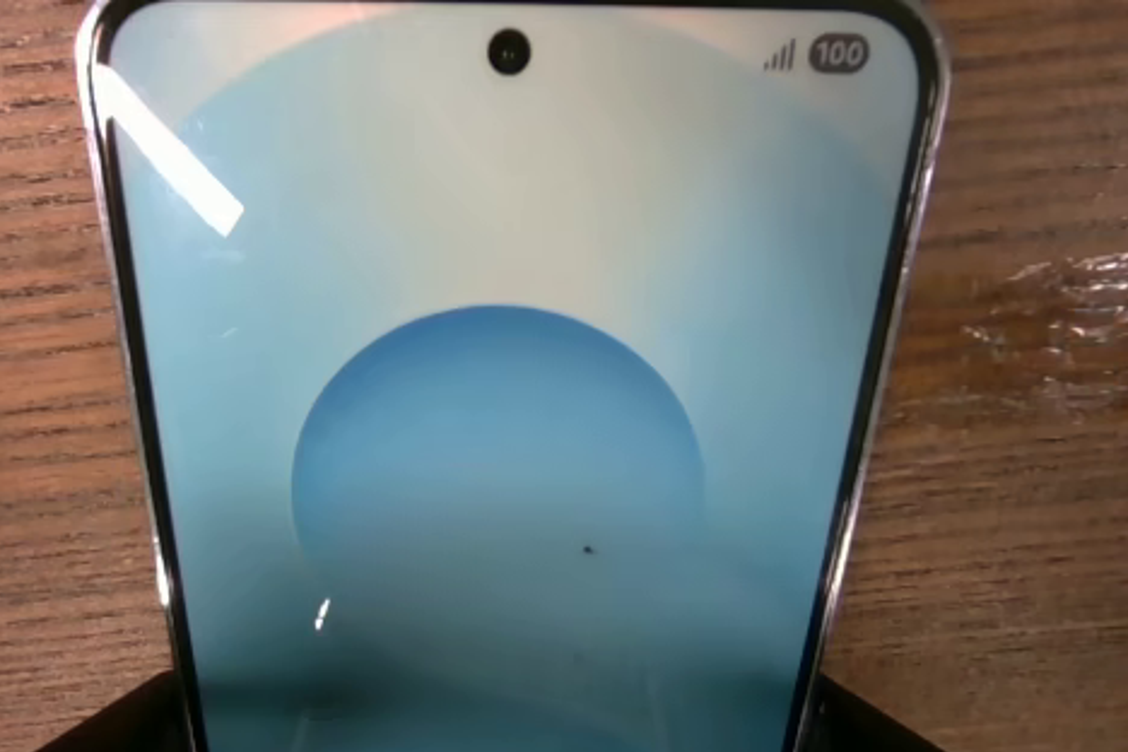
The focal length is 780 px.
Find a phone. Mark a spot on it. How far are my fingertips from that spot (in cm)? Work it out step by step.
Where the fingertips would meet: pixel (490, 712), depth ≈ 9.5 cm
Phone: pixel (509, 230), depth ≈ 6.9 cm
Forward = object depth - fingertip depth = 6.9 - 9.5 = -2.6 cm
Right of the fingertips ≈ 0.2 cm
Down from the fingertips ≈ -5.2 cm
Distance = sqrt(forward^2 + right^2 + down^2) = sqrt((-2.6)^2 + 0.2^2 + (-5.2)^2) = 5.8 cm
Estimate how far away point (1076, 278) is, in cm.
7.7
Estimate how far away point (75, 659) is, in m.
0.10
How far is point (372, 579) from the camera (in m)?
0.08
